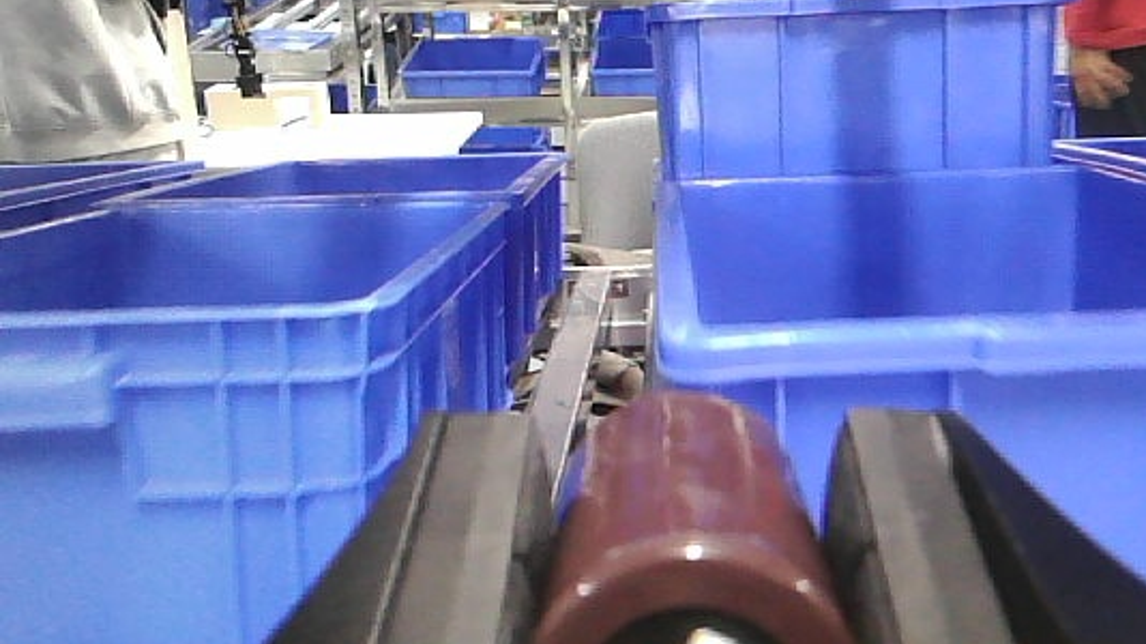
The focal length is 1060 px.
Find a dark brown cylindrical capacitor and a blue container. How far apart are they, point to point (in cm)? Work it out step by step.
Dark brown cylindrical capacitor: pixel (689, 554), depth ≈ 9.0 cm
Blue container: pixel (874, 82), depth ≈ 81.9 cm
Gap in the image plane ≈ 18.8 cm
Depth gap = 81.9 - 9.0 = 72.9 cm
Distance = sqrt(gap in the image plane^2 + depth gap^2) = sqrt(18.8^2 + 72.9^2) = 75.3 cm
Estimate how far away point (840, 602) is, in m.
0.098
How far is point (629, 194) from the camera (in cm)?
186.0
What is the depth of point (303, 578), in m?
0.462
